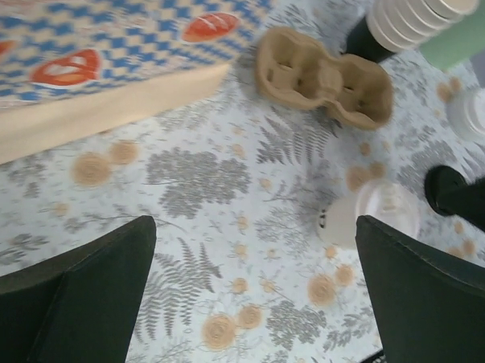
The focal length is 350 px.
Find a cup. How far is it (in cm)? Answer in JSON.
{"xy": [382, 200], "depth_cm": 38.7}
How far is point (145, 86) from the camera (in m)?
0.338
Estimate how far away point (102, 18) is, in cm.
21.4
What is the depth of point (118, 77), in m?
0.294
